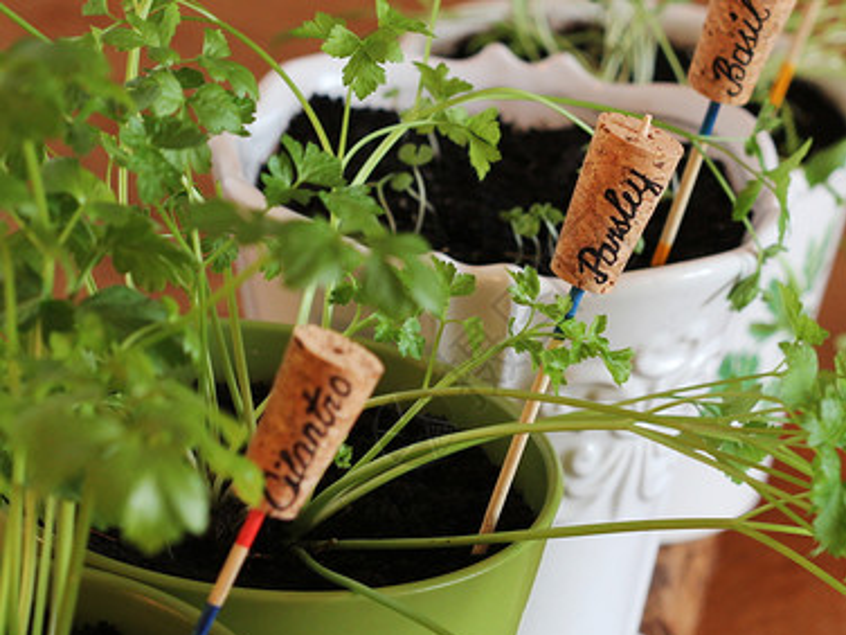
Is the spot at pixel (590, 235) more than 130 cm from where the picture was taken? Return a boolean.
false

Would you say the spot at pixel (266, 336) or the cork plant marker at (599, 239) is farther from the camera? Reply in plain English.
Between the spot at pixel (266, 336) and the cork plant marker at (599, 239), the greater distance from the camera belongs to the spot at pixel (266, 336).

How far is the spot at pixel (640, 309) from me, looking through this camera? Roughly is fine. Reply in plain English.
Relative to the camera, the spot at pixel (640, 309) sits at a depth of 64 cm.

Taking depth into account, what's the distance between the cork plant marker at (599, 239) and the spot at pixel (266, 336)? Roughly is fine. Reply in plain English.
The vector from the cork plant marker at (599, 239) to the spot at pixel (266, 336) has a length of 13 cm.

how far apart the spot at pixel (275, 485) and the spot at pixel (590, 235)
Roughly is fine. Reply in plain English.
Taking depth into account, the spot at pixel (275, 485) and the spot at pixel (590, 235) are 12 cm apart.

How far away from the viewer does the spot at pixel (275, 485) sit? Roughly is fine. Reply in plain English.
The distance between the lens and the spot at pixel (275, 485) is 47 cm.

